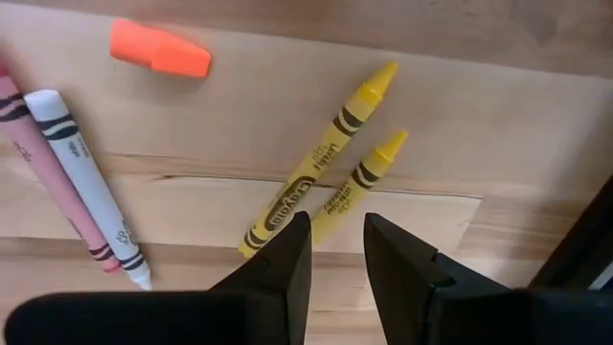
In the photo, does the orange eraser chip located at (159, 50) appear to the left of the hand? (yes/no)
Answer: yes
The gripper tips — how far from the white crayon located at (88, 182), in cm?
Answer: 8.9 centimetres
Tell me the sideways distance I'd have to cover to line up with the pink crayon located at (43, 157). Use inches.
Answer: left by 3.8 inches
